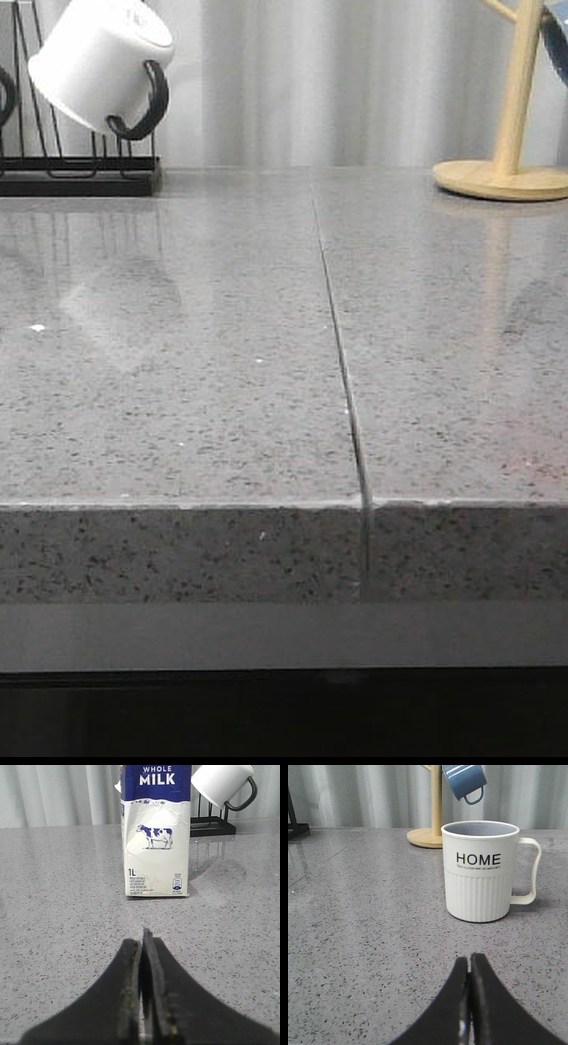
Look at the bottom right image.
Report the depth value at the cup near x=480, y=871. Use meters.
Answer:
0.289 m
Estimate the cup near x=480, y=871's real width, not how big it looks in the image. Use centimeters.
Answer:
10.3 cm
